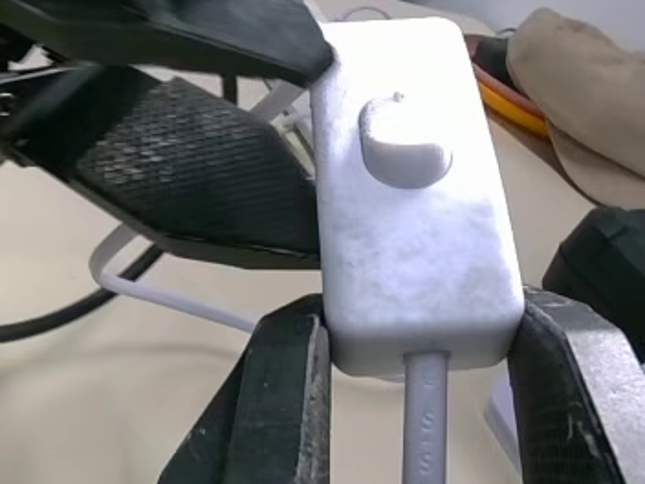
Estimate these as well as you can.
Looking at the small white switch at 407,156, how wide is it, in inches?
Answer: 0.4 inches.
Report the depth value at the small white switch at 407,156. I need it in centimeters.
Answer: 9.5 centimeters.
